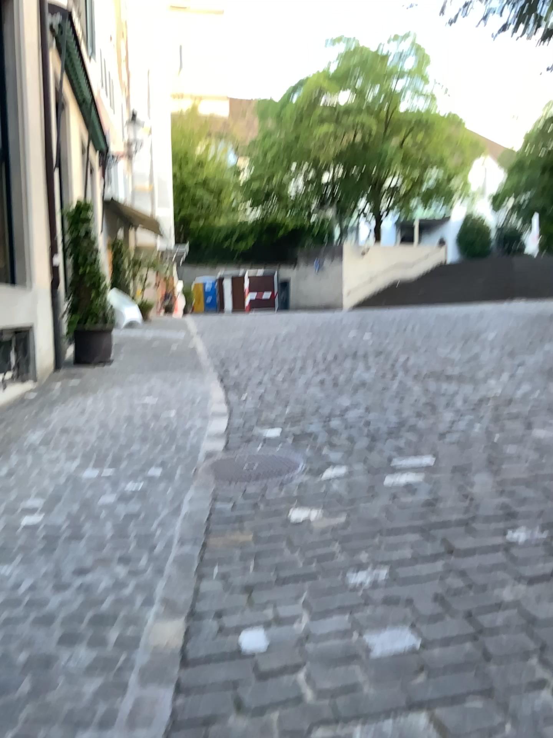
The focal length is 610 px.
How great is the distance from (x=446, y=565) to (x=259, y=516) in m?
1.07

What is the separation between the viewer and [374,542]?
2.96m

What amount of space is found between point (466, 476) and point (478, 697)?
206cm

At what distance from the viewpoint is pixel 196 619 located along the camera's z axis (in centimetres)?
233

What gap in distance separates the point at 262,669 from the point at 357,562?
33.4 inches

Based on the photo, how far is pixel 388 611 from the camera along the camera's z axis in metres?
2.34

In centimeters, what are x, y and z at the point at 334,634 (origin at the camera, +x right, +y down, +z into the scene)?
(21, 98, 220)

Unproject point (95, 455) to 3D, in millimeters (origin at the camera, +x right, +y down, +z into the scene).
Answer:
(-1286, 674, 4359)

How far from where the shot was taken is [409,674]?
1.98 meters

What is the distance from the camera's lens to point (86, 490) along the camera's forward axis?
3.69 metres

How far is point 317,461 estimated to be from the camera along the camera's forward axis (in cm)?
436

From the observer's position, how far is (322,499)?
11.7 feet

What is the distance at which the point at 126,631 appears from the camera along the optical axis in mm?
2244

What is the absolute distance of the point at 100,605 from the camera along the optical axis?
2416 millimetres

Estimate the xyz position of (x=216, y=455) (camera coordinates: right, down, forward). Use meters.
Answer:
(-0.44, 0.71, 4.59)

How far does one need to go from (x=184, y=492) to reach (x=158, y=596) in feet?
4.06

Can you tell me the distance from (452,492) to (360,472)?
0.68 metres
